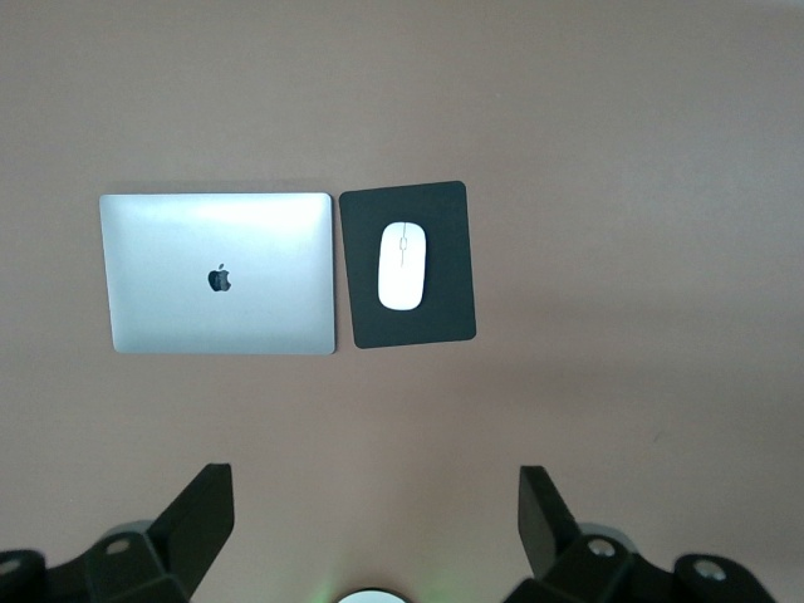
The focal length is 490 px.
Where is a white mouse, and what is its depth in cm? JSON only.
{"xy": [401, 266], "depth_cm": 62.3}
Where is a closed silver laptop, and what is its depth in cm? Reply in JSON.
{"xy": [221, 270], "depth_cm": 63.9}
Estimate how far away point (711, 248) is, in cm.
63.1
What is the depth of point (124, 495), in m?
0.701
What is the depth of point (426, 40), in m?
0.600
